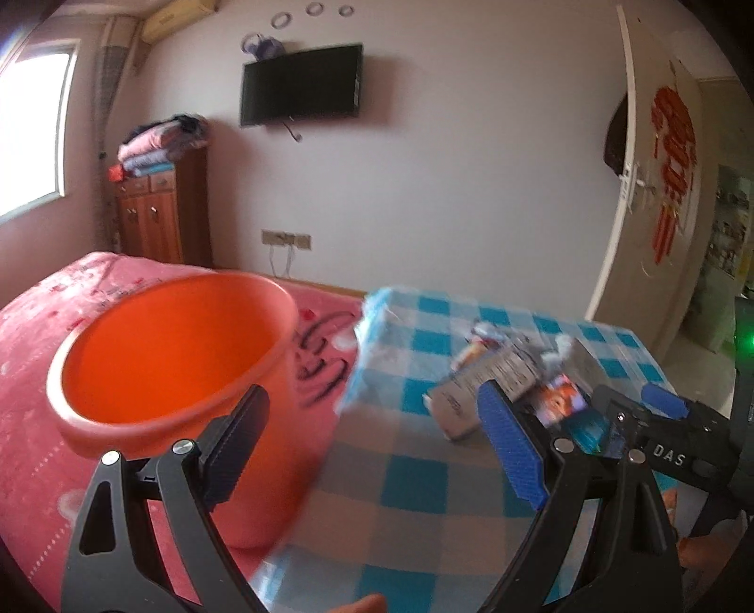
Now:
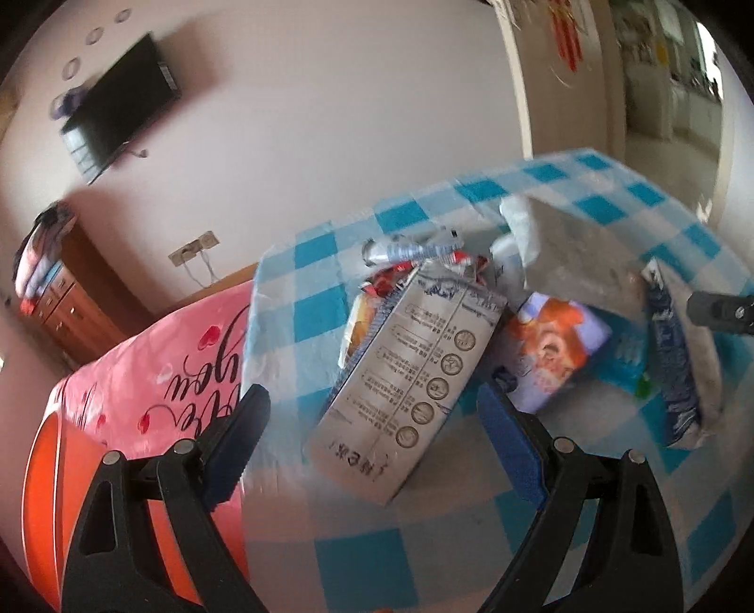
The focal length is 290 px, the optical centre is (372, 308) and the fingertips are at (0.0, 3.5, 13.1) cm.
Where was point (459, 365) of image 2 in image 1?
[516, 388]
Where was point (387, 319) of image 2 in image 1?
[492, 355]
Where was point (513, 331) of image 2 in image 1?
[541, 389]
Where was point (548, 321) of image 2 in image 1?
[559, 390]
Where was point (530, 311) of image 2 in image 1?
[553, 384]
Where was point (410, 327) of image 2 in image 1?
[502, 363]
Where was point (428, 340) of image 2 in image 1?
[508, 371]
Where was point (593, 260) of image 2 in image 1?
[592, 377]
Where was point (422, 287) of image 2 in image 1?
[512, 349]
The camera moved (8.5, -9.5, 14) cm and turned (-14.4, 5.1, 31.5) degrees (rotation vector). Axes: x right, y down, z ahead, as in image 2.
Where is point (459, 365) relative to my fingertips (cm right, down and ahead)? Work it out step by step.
Same point in image 1: (516, 388)
Lens distortion: large, but it mostly cancels out here
With the camera's turn undone = (516, 388) rotated by (14.4, -5.1, -31.5) degrees = (486, 239)
Parallax in y = 239 - 365 = -126 px
Pixels from centre = 239 - 308 = -69 px
Depth = (focal length × move down - pixels from centre × move ahead) / parallax = (290 × (-9.5) - (-69) × 14) / (-126) = (-2755 - (-966)) / (-126) = -1789 / (-126) = 14.2 cm
Right of the camera ≈ 4.4 cm
Down from the camera ≈ 2.9 cm
From the fingertips = (right, down, depth) - fingertips = (4.4, 2.9, 14.2) - (0.0, 3.5, 13.1) = (4.4, -0.6, 1.1) cm
Between the fingers? maybe
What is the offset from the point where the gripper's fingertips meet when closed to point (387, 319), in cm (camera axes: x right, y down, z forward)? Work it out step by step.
Same point in image 1: (492, 355)
Lens distortion: small
With the camera's turn undone = (492, 355) rotated by (14.4, -5.1, -31.5) degrees = (453, 223)
Parallax in y = 223 - 319 = -96 px
Pixels from centre = 223 - 308 = -85 px
Depth = (focal length × move down - pixels from centre × move ahead) / parallax = (290 × (-9.5) - (-85) × 14) / (-96) = (-2755 - (-1190)) / (-96) = -1565 / (-96) = 16.3 cm
Right of the camera = (x - centre x) × depth / focal length = (387 - 372) × 16.3 / 290 = 0.8 cm
Down from the camera = (y - centre y) × depth / focal length = (319 - 308) × 16.3 / 290 = 0.6 cm
From the fingertips = (right, down, depth) - fingertips = (0.8, 0.6, 16.3) - (0.0, 3.5, 13.1) = (0.8, -2.9, 3.2) cm
Between the fingers? no
